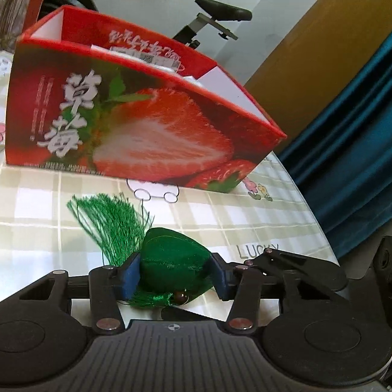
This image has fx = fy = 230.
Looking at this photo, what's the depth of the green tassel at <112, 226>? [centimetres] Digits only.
18.9
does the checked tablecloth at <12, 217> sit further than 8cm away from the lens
Yes.
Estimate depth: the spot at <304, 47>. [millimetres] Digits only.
577
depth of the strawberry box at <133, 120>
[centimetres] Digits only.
18.4
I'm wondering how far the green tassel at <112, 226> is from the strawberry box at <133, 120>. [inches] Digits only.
3.7
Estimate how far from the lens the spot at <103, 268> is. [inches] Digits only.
3.8
